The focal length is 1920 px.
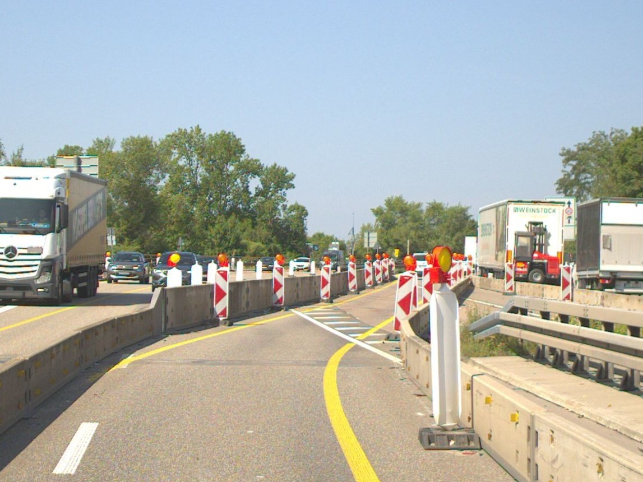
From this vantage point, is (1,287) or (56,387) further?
(1,287)

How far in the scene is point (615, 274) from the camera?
62.7 metres

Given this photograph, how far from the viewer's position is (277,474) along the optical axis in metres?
13.0

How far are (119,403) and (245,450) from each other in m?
4.50

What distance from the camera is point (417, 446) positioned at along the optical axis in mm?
14870

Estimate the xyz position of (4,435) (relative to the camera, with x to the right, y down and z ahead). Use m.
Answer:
(-2.40, 1.47, 14.46)

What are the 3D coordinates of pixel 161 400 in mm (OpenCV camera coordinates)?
(-1591, 1575, 19032)

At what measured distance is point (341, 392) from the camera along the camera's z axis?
806 inches

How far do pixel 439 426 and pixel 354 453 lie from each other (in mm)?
2318

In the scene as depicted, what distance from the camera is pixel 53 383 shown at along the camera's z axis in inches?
718

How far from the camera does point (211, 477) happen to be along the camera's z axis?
42.4ft

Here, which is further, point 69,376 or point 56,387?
point 69,376

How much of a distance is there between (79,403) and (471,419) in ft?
16.7

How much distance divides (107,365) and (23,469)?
11492mm

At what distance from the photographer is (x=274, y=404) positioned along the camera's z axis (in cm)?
1881

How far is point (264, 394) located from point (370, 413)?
7.93 feet

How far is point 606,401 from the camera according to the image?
18.4 metres

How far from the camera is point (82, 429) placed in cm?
1600

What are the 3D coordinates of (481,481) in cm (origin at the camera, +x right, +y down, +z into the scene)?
(105, 157, 1269)

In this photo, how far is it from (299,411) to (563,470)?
275 inches

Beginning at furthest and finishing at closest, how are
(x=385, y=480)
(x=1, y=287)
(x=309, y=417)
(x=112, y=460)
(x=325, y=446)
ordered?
(x=1, y=287)
(x=309, y=417)
(x=325, y=446)
(x=112, y=460)
(x=385, y=480)

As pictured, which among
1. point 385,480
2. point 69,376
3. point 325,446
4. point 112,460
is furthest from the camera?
point 69,376
